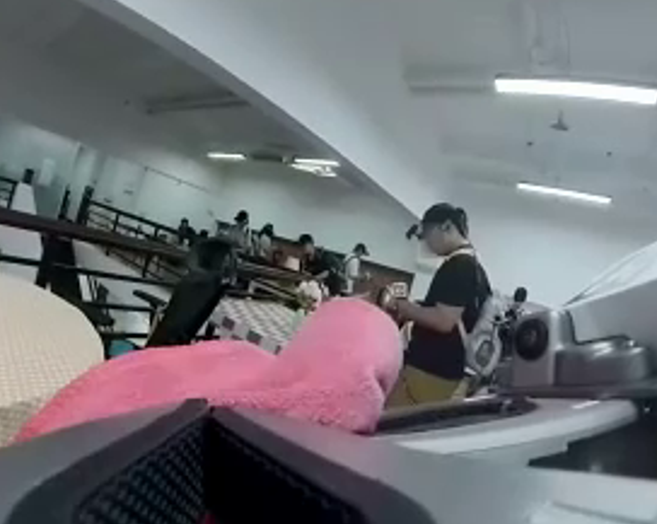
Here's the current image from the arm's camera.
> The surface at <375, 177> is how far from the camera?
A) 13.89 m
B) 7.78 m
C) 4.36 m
C
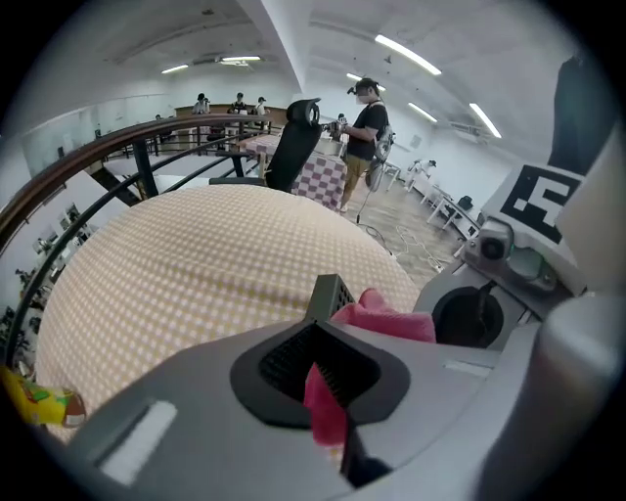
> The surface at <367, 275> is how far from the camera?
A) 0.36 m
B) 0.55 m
A
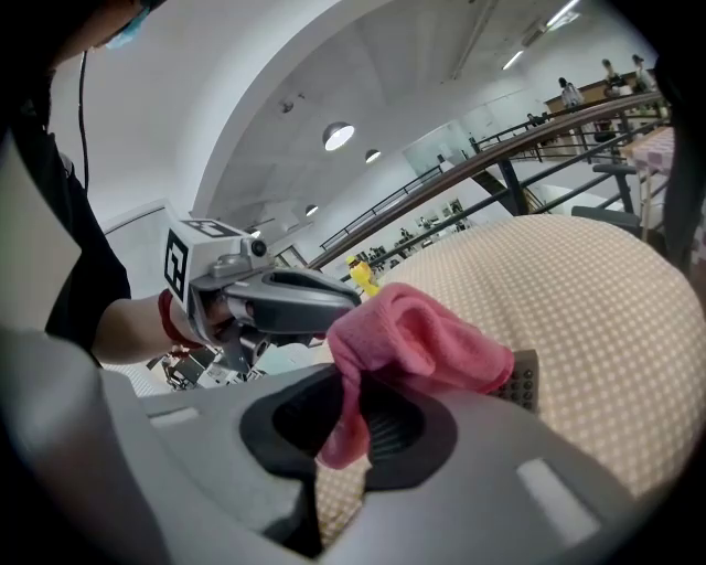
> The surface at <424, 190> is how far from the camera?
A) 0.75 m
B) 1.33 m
A
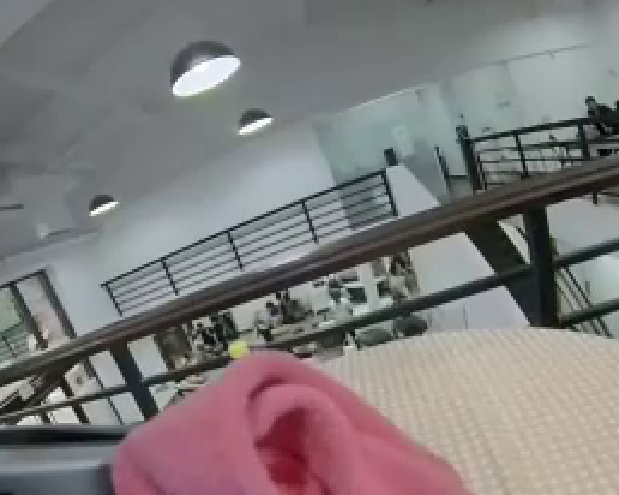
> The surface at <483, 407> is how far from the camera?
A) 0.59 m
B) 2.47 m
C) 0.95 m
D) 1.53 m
A
